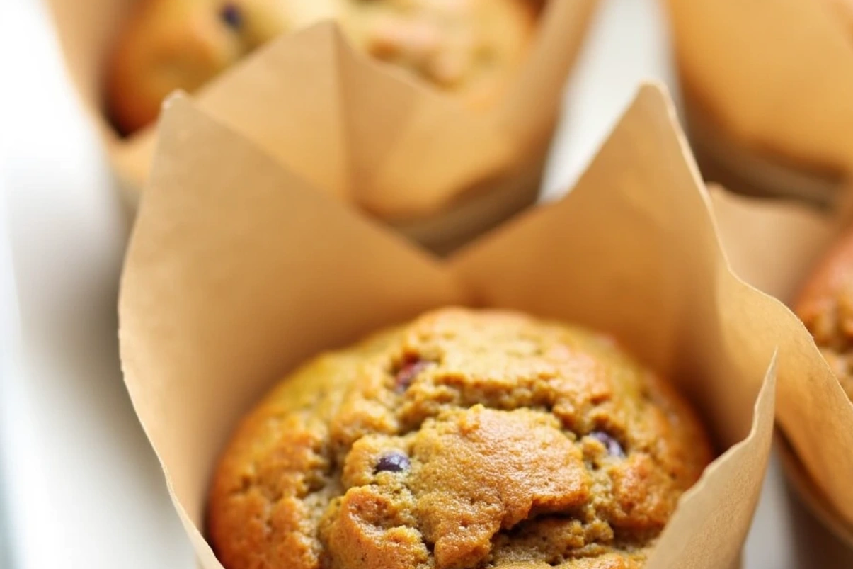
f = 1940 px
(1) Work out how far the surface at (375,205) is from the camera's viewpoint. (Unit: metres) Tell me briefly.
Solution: 0.314 m or so.
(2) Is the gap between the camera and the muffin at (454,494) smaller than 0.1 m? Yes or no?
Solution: No
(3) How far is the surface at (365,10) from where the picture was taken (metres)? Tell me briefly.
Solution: 0.331 m or so.
